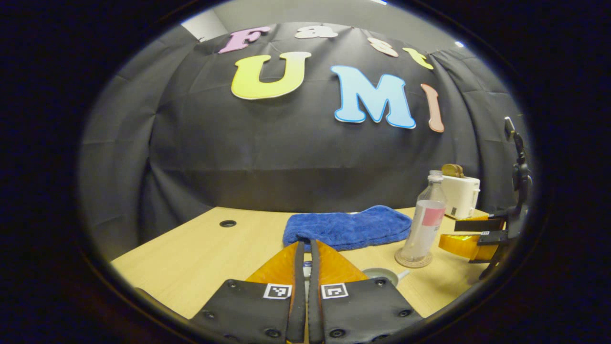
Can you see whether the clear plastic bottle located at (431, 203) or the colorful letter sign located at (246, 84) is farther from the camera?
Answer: colorful letter sign
